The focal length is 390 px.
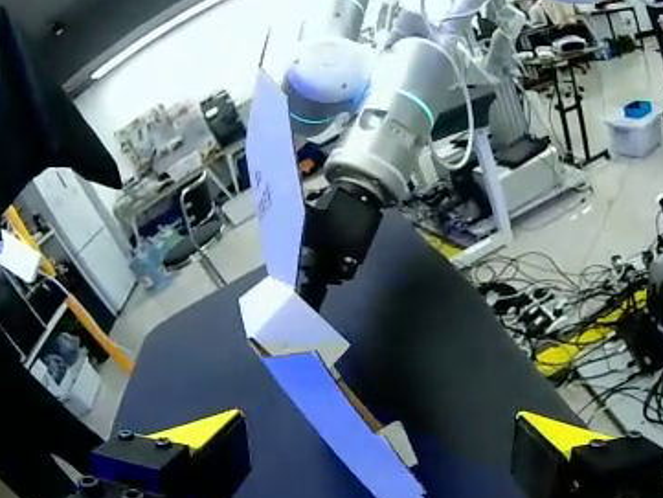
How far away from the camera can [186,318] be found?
32.91 inches

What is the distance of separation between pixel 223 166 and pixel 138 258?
4.935 feet

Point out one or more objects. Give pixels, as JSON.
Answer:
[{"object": "box", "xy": [316, 381]}]

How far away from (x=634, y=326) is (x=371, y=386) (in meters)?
1.017

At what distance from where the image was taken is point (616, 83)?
3083 mm

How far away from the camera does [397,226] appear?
72.6 cm

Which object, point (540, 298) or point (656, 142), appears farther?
point (656, 142)

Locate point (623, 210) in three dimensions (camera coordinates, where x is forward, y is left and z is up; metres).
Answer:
(1.541, -1.448, 0.227)

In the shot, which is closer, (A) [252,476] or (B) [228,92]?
(A) [252,476]

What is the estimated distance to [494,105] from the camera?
1.816m

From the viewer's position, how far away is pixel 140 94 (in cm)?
432.0

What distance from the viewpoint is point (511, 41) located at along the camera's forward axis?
4.889ft

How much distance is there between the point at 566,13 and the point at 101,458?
5159 mm

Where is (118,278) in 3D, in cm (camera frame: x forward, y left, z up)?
(406.6, 251.7, -29.3)

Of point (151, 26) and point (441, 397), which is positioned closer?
point (441, 397)

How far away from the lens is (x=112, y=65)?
155.91 inches

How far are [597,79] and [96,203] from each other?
615.8cm

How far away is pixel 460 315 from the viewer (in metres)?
0.454
